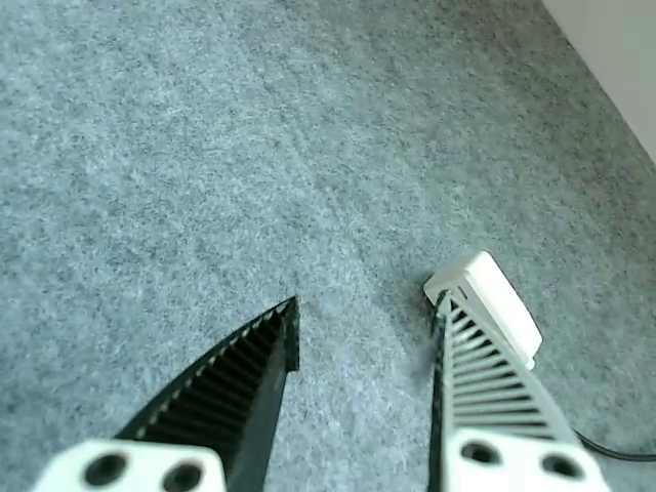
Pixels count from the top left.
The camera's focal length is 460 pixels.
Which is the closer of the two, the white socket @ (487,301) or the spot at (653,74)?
white socket @ (487,301)
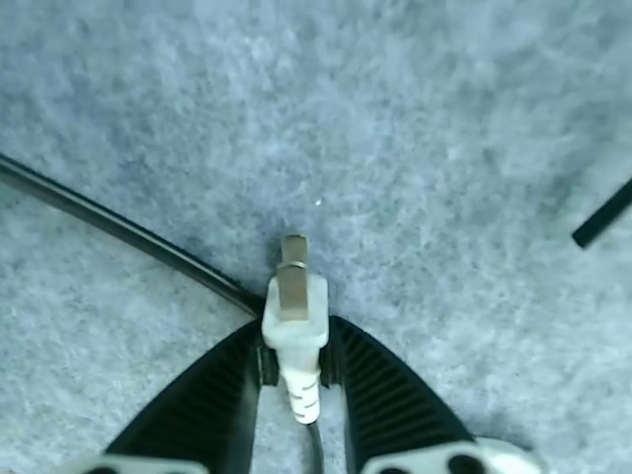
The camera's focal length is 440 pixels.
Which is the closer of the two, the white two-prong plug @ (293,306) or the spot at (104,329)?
white two-prong plug @ (293,306)
